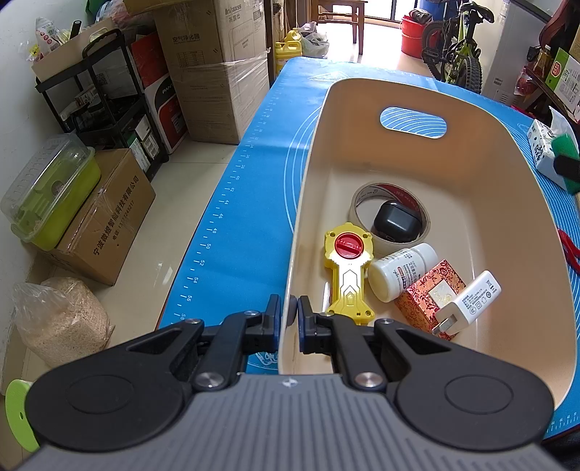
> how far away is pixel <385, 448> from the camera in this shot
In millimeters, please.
The depth is 37 mm.
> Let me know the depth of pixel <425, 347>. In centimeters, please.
That's 7.1 cm.
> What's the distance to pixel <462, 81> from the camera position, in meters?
Its depth is about 0.571 m.
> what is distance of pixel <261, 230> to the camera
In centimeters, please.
Its depth is about 27.7 cm.
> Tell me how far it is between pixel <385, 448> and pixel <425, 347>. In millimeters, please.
My estimate is 42 mm.
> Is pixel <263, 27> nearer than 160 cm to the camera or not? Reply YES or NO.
YES
